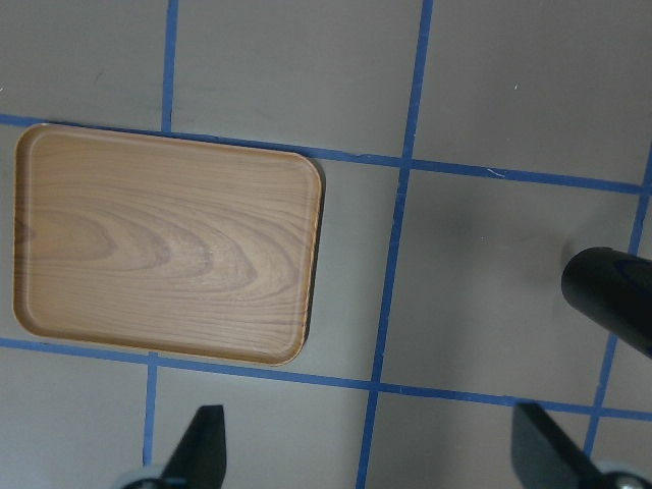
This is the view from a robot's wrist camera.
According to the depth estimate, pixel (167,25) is 460 mm from the camera.
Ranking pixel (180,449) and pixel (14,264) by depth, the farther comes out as pixel (14,264).
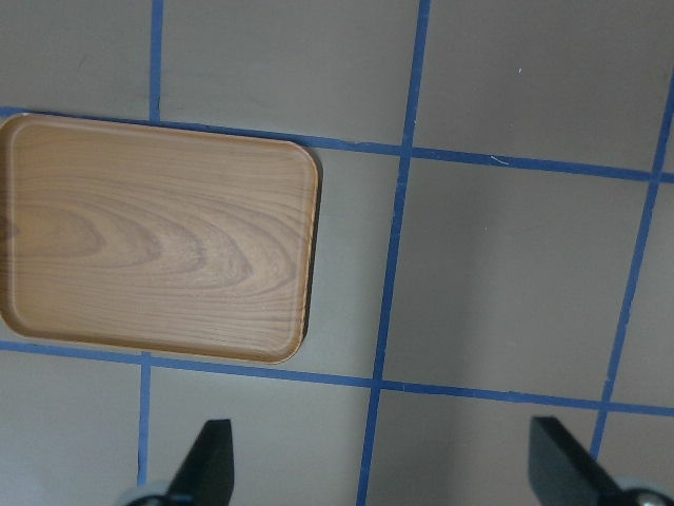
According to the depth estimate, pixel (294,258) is 489 mm from the camera.
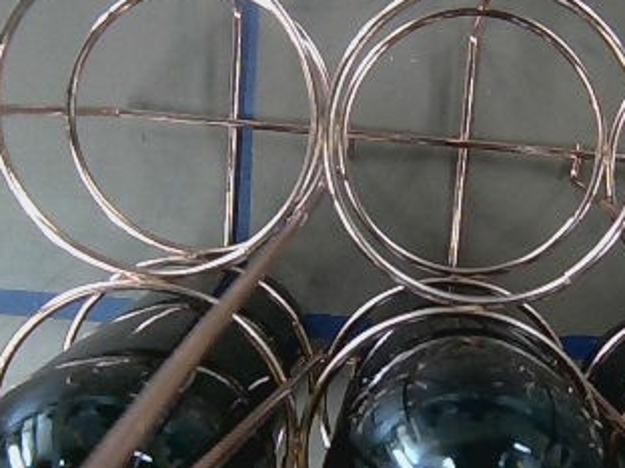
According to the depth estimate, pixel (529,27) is 349 mm from the camera.
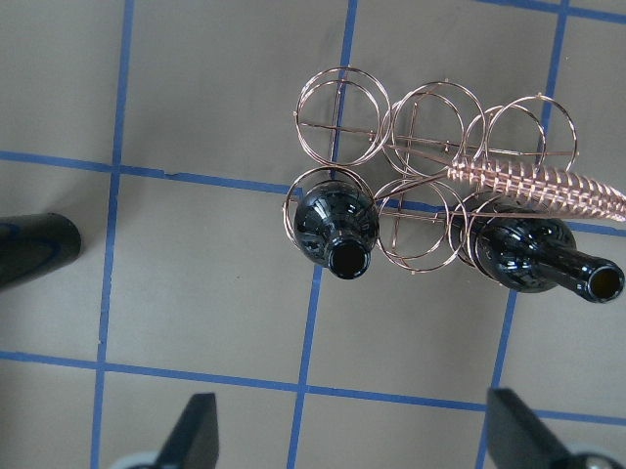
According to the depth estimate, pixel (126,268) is 536 mm from the camera.
